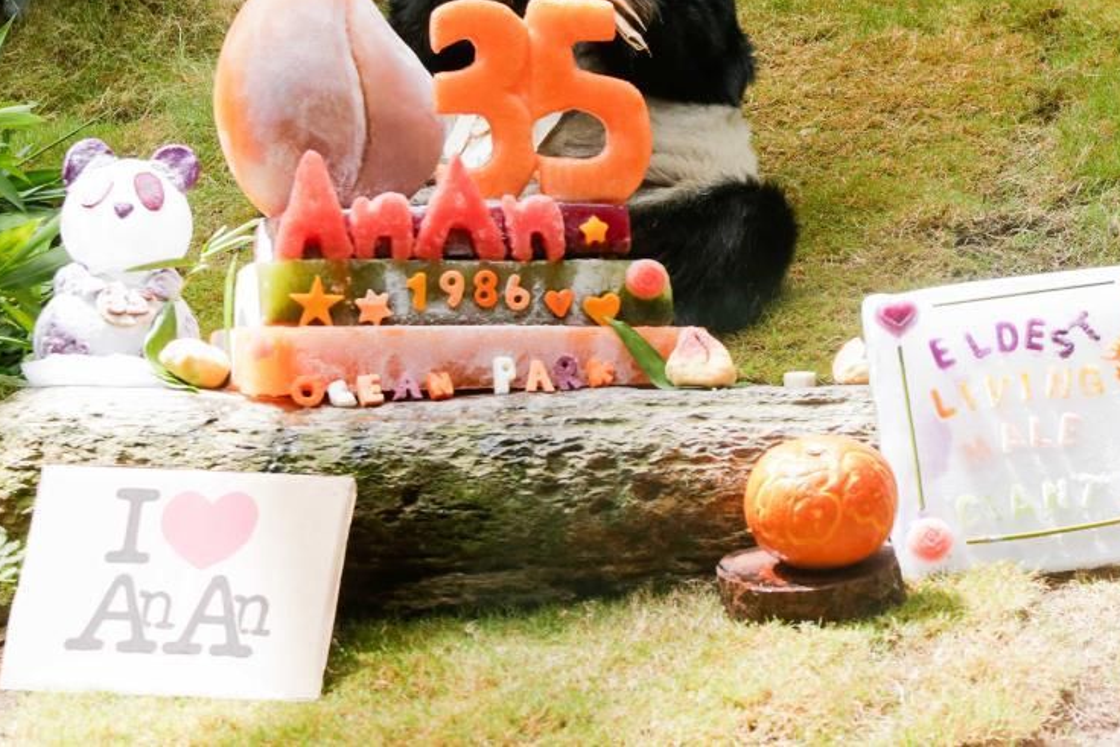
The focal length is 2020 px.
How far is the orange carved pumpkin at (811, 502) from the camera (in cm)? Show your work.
Opposite edges: (742, 502), (897, 502)
Physical size ~ 24.0 cm
Apparent size = 897 - 742 = 155 px
Depth = focal length * physical size / apparent size = 2020 * 24.0 / 155 = 312.8 cm
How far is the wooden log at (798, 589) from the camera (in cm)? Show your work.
Opposite edges: (715, 583), (904, 583)
Physical size ~ 29.5 cm
Apparent size = 904 - 715 = 189 px
Depth = focal length * physical size / apparent size = 2020 * 29.5 / 189 = 315.3 cm
